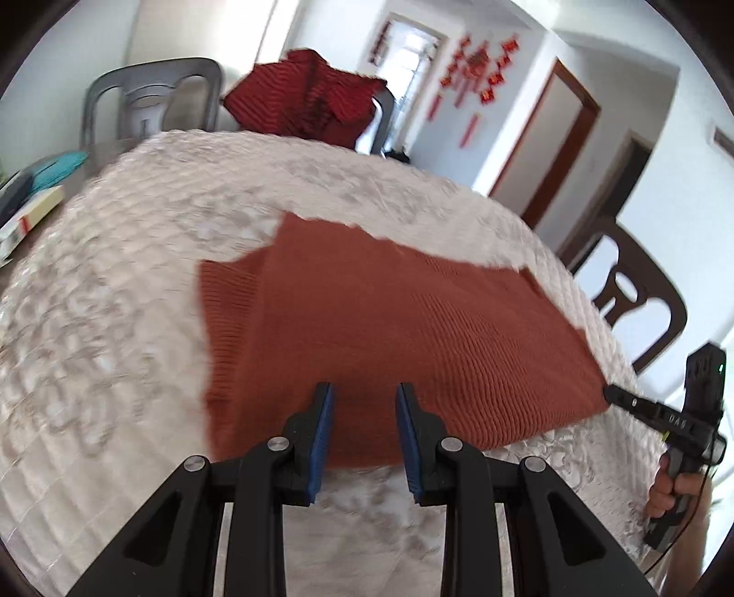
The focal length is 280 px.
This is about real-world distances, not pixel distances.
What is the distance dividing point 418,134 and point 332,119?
2.641m

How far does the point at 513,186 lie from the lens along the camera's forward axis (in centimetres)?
208.0

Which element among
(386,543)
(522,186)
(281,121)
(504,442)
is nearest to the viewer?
(386,543)

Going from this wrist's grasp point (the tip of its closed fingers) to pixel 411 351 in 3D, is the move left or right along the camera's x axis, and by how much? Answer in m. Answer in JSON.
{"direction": "right", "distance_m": 0.028}

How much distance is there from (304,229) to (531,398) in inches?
8.23

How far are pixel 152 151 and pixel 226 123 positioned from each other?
0.346m

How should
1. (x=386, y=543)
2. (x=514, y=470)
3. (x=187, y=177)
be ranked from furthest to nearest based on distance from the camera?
(x=187, y=177), (x=386, y=543), (x=514, y=470)

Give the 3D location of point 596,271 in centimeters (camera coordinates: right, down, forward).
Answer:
(119.7, -23.3, 107.0)

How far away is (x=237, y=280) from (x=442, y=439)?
0.142 m

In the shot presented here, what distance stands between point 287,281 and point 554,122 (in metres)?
2.747

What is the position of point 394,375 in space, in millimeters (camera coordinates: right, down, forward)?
(17, 31, 146)

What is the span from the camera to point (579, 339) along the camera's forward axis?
9.74 inches

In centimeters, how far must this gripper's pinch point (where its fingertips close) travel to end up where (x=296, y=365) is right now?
3.3

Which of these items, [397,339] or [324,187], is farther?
[324,187]

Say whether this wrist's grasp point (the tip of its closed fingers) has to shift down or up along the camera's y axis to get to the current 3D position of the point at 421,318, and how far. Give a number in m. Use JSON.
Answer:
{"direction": "up", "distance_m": 0.034}

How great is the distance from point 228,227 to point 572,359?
0.340 metres

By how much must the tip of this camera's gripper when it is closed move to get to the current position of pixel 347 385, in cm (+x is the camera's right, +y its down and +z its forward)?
(-0.7, -0.2, 0.2)

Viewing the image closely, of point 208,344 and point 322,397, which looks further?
point 208,344

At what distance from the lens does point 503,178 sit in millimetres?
1965

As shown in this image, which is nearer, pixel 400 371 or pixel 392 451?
pixel 392 451

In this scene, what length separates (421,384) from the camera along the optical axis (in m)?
0.148

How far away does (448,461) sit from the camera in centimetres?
7.0

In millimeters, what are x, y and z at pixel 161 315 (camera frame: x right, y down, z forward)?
(-122, -1, 141)

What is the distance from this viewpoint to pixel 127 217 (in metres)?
0.183

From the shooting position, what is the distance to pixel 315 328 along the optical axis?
15.0cm

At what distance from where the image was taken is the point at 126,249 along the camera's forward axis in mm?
161

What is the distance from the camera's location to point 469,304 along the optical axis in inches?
8.59
